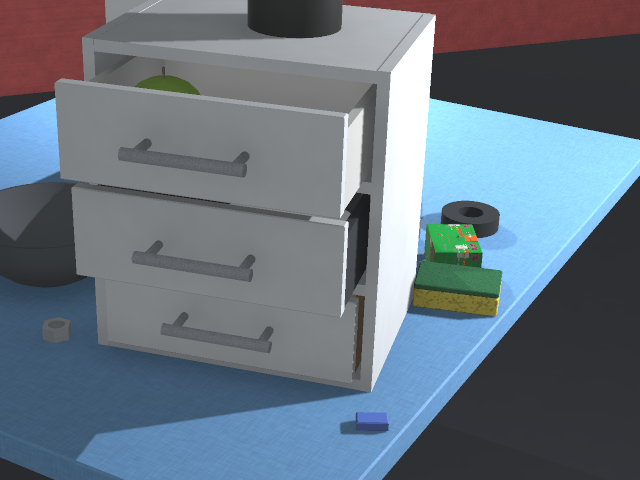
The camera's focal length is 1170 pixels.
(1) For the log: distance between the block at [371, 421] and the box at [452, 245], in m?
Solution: 0.32
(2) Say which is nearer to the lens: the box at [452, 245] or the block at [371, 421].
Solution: block
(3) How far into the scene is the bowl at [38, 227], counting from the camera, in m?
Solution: 1.34
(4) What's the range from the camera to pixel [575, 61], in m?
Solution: 5.01
